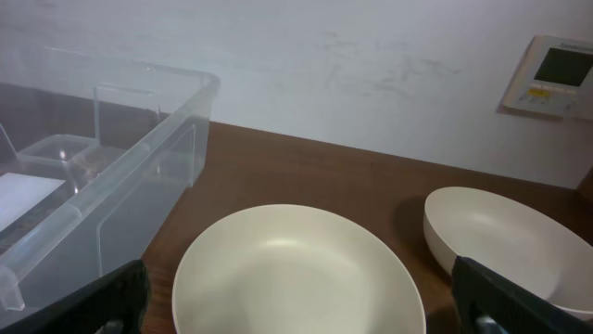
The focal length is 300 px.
Question: Report the depth difference of the surface at column 444, row 90 with respect to the surface at column 336, row 209.
A. 13.1cm B. 26.9cm C. 6.4cm D. 55.0cm
Answer: A.

Question: Report the depth difference of the surface at column 186, row 256 with respect to the surface at column 102, row 241.
A. 3.7cm B. 1.8cm C. 0.4cm D. 0.9cm
Answer: A.

Question: Report the depth difference of the surface at column 181, row 48 with respect to the surface at column 312, row 234.
A. 9.0cm B. 14.9cm C. 5.5cm D. 24.5cm
Answer: D.

Question: From where this photo was taken, how far away is the surface at column 420, row 124?
A. 119.1cm B. 59.3cm C. 29.5cm
Answer: B.

